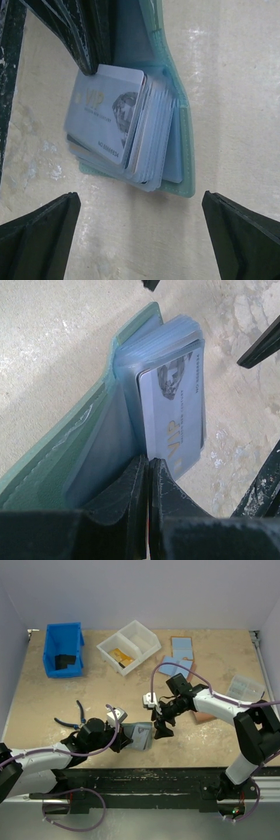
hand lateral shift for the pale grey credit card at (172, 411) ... right by 13 millimeters
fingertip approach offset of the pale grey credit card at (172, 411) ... 21 millimeters
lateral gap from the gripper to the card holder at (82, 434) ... left by 27 millimeters
